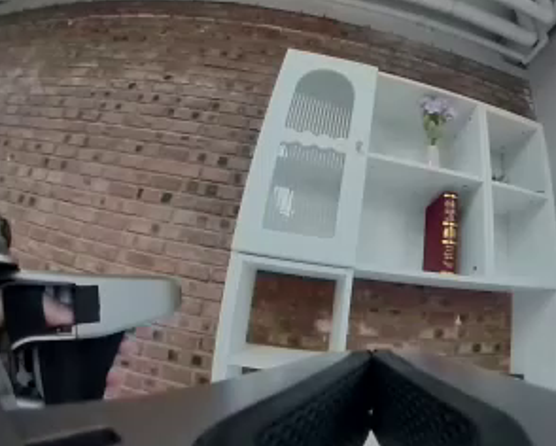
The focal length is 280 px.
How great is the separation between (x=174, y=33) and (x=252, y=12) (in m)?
0.409

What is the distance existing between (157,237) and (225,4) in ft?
4.135

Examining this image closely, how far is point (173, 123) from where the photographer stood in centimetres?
117.9

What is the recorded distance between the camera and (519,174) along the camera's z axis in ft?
2.747

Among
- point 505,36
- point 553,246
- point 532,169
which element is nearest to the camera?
point 553,246

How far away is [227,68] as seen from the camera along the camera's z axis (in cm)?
123.9

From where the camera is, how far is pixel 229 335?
0.662 m

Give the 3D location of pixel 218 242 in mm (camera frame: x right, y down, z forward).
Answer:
(-209, 69, 1033)

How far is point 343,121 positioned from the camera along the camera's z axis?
769mm

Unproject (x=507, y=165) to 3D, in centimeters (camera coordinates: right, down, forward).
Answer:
(92.9, -24.5, 90.9)

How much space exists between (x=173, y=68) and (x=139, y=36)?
0.362m

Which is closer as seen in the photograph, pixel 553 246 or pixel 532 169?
pixel 553 246

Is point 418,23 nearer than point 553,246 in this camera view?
No

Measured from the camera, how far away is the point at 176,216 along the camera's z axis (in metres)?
1.073

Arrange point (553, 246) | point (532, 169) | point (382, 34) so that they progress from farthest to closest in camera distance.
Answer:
point (382, 34) > point (532, 169) > point (553, 246)

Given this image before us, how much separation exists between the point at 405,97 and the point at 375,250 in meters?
0.547

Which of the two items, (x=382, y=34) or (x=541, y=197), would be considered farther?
(x=382, y=34)

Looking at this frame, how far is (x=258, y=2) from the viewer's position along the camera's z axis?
1355 mm

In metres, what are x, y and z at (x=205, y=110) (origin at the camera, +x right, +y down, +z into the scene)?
(-0.317, -0.461, 1.185)

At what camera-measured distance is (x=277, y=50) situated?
1257mm

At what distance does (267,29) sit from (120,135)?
84.4cm

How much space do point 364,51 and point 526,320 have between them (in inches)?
54.89

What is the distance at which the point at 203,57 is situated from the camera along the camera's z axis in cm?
127.0
